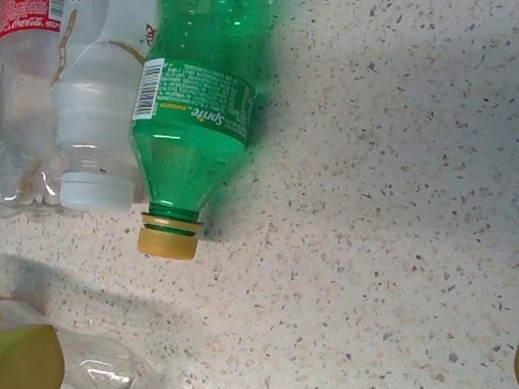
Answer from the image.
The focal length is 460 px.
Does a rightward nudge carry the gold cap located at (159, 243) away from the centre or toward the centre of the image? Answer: Toward the centre.
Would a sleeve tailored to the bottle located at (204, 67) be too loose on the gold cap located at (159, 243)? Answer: Yes.
